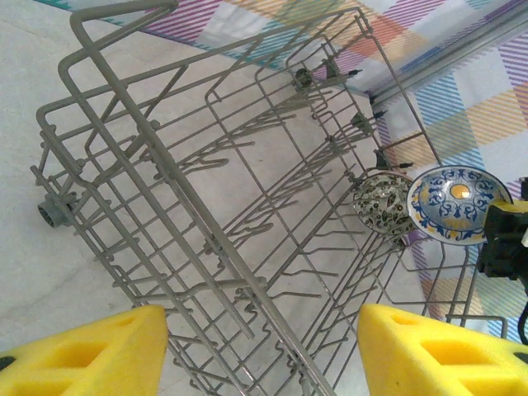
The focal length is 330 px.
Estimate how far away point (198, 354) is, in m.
0.366
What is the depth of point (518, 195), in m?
0.629
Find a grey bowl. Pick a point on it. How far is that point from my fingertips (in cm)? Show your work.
Where the fingertips would meet: pixel (262, 321), depth ≈ 9.3 cm
Grey bowl: pixel (382, 205), depth ≈ 55.7 cm
Ahead = object depth - fingertip depth = 55.7 - 9.3 = 46.4 cm
Right of the fingertips ≈ 21.1 cm
Down from the fingertips ≈ -2.5 cm
Distance = √(ahead² + right² + down²) = √(46.4² + 21.1² + (-2.5)²) = 51.0 cm
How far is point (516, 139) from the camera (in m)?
0.627
